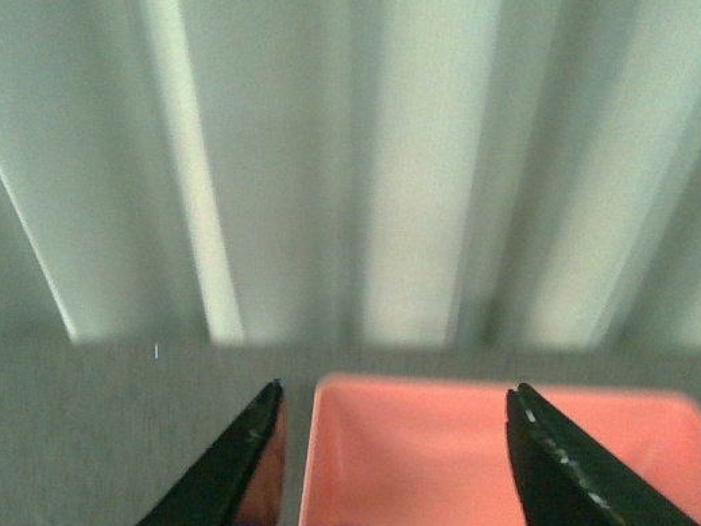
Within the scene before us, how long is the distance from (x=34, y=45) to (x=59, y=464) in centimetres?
34.2

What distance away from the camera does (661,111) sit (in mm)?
372

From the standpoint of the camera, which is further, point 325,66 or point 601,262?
point 601,262

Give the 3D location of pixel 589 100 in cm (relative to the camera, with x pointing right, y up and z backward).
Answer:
(17.3, 11.7, -39.1)

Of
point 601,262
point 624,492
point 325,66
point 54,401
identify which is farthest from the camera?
point 54,401

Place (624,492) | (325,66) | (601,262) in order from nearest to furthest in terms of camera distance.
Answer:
1. (624,492)
2. (325,66)
3. (601,262)

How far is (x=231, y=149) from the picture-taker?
0.408 metres

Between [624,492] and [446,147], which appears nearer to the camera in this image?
[624,492]

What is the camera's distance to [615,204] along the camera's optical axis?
0.416 meters

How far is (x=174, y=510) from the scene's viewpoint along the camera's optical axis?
6.7cm

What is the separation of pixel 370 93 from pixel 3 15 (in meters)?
0.253

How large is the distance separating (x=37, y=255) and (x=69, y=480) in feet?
0.637

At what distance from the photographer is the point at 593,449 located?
79mm

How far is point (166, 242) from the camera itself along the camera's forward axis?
1.613 feet

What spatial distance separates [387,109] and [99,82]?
219 millimetres

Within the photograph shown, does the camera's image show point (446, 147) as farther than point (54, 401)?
No

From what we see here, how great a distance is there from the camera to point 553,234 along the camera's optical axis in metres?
0.456

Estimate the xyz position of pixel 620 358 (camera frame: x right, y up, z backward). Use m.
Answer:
(0.278, -0.098, -0.551)

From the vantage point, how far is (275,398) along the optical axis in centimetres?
9.3

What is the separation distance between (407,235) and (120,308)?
28.2 cm

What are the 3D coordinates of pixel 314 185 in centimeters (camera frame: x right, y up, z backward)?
(-3.0, 6.4, -44.7)

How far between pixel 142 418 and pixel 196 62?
0.327m

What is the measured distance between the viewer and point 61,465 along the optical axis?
45.6 centimetres
